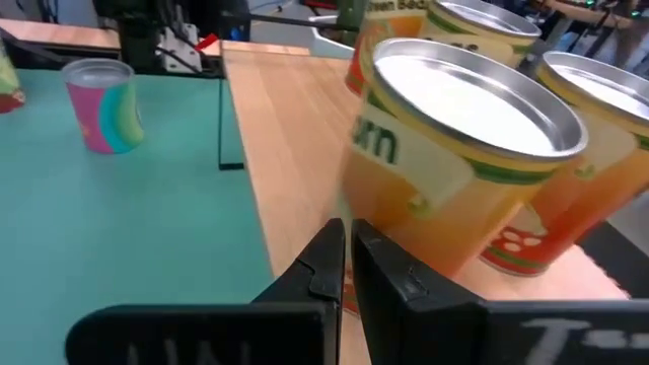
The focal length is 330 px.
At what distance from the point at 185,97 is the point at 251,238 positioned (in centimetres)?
26.9

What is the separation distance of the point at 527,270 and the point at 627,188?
6.5 centimetres

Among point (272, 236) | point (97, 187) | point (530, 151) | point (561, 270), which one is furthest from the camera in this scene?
point (97, 187)

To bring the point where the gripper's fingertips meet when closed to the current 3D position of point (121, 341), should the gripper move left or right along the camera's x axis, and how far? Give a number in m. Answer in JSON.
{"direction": "left", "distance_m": 0.033}

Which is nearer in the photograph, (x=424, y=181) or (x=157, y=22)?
(x=424, y=181)

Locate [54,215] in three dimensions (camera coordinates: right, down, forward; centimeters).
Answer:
(-25.1, 3.3, 30.7)

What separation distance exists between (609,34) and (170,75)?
3.723m

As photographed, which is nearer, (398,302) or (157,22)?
(398,302)

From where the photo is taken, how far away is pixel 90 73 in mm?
345

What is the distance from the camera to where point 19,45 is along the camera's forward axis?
424mm

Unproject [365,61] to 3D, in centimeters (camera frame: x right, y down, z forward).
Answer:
(3.7, -10.1, 28.1)

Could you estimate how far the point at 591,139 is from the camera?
0.432ft

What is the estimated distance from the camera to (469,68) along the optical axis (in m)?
0.124

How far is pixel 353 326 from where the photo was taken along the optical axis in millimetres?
141

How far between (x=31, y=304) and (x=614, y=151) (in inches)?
14.65

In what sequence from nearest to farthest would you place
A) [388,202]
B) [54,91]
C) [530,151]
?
[530,151], [388,202], [54,91]

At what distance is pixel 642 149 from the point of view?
0.126m

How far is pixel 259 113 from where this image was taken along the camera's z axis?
0.798ft

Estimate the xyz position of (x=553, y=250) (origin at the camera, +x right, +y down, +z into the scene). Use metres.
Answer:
(0.122, 0.037, 0.173)

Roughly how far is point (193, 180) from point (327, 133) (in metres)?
0.204

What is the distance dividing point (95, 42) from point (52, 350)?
0.494m

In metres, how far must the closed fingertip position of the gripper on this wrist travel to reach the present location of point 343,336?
0.054

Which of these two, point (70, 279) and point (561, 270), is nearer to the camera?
point (561, 270)

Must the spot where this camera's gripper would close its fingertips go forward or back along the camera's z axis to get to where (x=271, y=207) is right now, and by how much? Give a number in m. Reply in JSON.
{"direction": "forward", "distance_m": 0.071}

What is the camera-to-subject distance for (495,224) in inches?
4.06

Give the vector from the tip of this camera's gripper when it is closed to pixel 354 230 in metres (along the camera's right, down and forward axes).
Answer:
(-0.001, -0.004, -0.012)

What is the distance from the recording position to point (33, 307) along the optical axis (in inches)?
9.76
